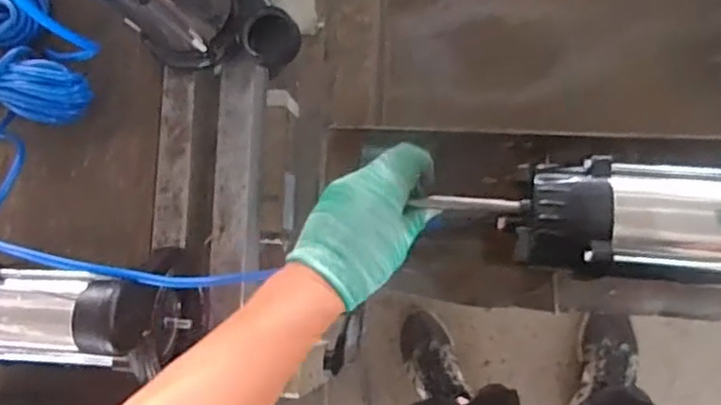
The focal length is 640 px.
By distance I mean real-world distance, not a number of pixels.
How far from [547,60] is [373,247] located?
431 millimetres

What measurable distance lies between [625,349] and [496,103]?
699 millimetres

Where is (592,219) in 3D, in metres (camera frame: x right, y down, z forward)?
(0.175, 0.011, 0.498)

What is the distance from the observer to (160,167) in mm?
636

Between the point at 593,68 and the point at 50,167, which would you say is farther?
the point at 593,68

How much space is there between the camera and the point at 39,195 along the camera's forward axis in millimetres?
647

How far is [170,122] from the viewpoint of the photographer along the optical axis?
0.636 metres

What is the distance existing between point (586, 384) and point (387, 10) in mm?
849

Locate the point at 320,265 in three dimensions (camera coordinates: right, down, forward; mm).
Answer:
(-32, 47, 487)

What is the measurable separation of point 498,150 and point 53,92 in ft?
1.421

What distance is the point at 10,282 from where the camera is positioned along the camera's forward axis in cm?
57.1

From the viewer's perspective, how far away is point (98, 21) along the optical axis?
632mm

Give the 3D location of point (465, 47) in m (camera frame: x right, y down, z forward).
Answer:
(0.129, -0.195, 0.791)

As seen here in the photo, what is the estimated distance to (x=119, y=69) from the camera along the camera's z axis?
2.111 feet

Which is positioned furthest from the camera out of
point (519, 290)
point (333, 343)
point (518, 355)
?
point (518, 355)

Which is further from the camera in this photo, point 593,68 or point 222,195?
point 593,68

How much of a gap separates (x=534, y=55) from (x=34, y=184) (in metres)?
0.598

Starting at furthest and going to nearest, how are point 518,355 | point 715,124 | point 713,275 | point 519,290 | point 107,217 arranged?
point 518,355
point 715,124
point 107,217
point 519,290
point 713,275

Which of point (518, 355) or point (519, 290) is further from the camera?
point (518, 355)

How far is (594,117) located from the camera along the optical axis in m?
0.793

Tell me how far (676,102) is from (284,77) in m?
0.883

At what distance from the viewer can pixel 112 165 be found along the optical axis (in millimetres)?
652

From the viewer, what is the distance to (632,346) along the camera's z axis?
50.86 inches
